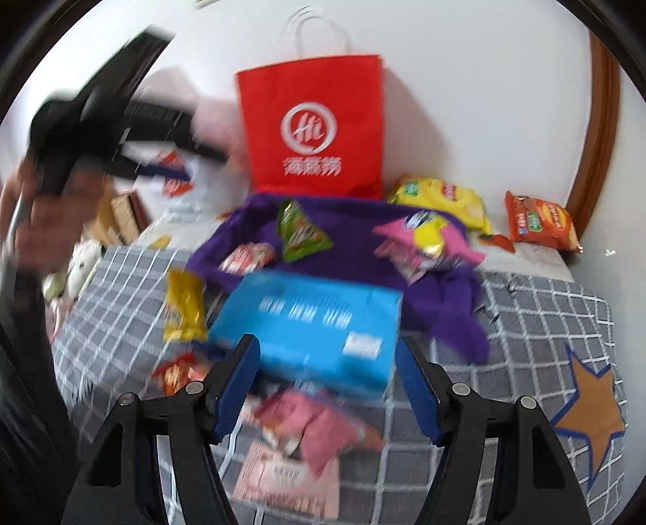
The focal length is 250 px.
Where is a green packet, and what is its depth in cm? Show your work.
Position in the image: (303, 239)
Edges: (289, 199), (309, 255)
Apparent size = √((309 − 289)² + (255 − 199)²) = 59 px
Physical size ≈ 8.3 cm
Distance = focal length × physical size / apparent size = 250 × 8.3 / 59 = 35.2 cm
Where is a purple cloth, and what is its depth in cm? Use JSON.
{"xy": [438, 305], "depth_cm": 22.5}
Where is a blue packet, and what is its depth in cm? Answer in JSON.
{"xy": [328, 332], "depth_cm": 18.8}
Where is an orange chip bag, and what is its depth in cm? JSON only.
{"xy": [537, 221], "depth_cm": 34.0}
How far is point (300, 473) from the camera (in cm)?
13.9
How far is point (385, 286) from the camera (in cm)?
29.3
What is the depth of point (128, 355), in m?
0.229
